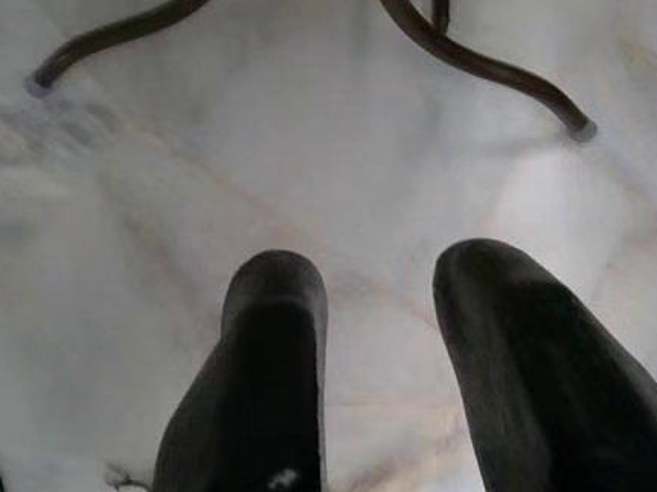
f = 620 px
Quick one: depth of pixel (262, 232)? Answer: 67 cm
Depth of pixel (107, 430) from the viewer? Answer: 61 cm
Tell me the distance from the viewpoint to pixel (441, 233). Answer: 68 cm
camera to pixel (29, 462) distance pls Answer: 60 cm
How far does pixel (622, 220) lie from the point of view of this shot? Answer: 70 cm
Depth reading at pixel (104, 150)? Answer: 68 cm
